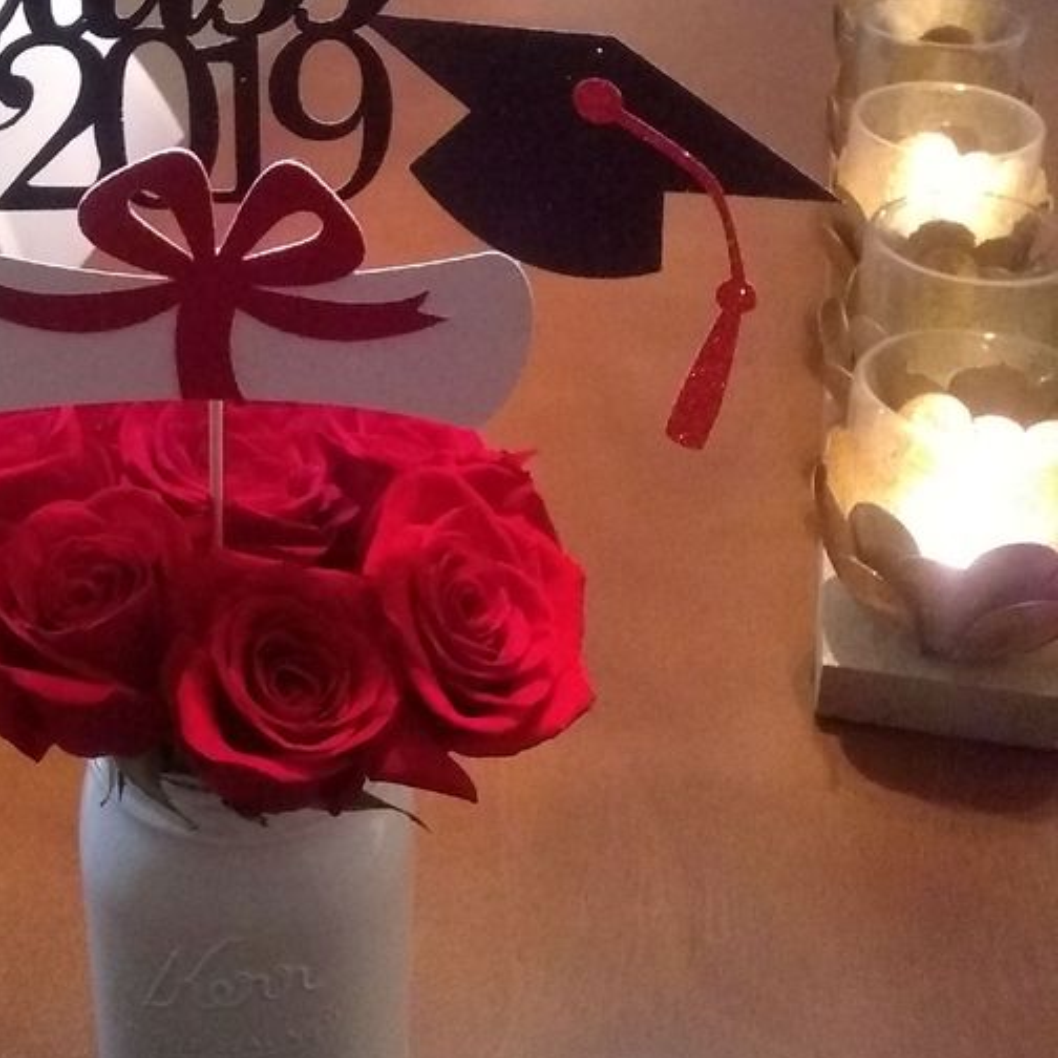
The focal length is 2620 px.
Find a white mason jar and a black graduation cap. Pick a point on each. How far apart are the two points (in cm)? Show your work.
White mason jar: pixel (246, 985), depth: about 67.0 cm
Black graduation cap: pixel (576, 145), depth: about 75.2 cm
Offset in the image plane: about 23.9 cm
Depth offset = 75.2 - 67.0 = 8.2 cm
Distance = sqrt(offset in the image plane^2 + depth offset^2) = sqrt(23.9^2 + 8.2^2) = 25.3 cm
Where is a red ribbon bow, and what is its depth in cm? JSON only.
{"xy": [215, 267], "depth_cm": 64.6}
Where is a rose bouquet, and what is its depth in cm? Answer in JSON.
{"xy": [259, 622], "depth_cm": 62.6}
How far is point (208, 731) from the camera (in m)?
0.61
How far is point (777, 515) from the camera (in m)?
0.96
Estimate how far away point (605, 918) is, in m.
0.80
